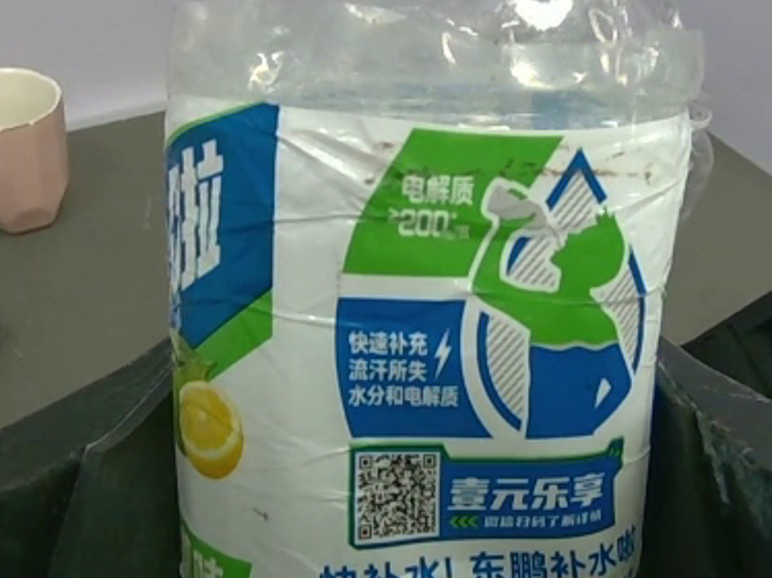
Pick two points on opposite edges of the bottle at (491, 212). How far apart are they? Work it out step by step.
Real span ≈ 5.6 cm
Edge pixels: (170, 212), (678, 212)
Span in the image = 678 - 170 = 508 px
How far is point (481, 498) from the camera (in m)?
0.086
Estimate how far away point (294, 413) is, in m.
0.082
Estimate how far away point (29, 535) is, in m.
0.067
